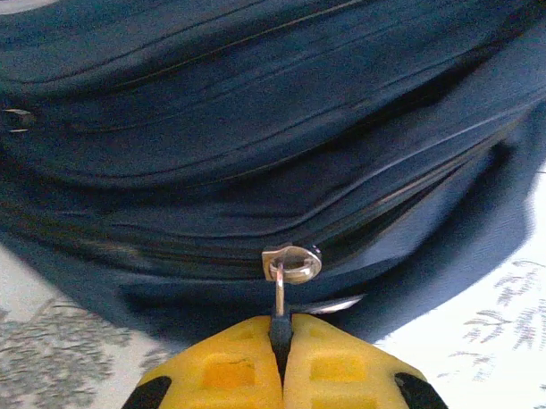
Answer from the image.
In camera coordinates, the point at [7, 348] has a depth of 146 millimeters.
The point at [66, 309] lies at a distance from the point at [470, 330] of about 188 millimeters.
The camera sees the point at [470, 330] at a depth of 165 millimeters.
